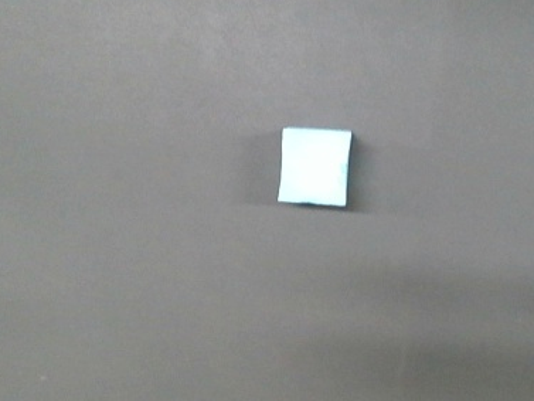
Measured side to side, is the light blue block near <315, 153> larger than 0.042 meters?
Yes
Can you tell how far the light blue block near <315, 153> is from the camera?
0.508 meters or so.
